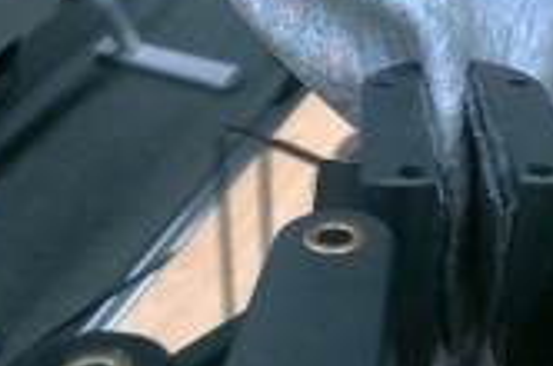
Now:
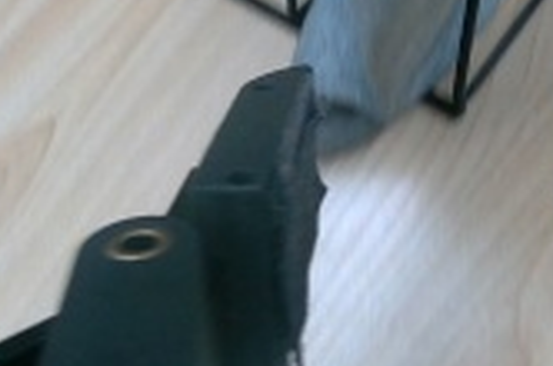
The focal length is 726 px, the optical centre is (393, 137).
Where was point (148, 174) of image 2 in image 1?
out of view
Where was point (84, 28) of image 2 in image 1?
out of view
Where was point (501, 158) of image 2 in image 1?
out of view
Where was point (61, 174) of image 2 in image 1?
out of view
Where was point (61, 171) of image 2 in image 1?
out of view
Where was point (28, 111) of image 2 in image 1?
out of view
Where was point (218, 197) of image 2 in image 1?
on the gripper
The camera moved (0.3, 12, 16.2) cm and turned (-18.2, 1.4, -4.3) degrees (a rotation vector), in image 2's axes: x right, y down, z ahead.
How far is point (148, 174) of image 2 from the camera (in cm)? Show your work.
Same point in image 1: out of view, so can't triangulate
Estimated depth: about 22.2 cm
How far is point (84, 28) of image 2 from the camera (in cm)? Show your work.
Same point in image 1: out of view, so can't triangulate
Estimated depth: about 25.4 cm
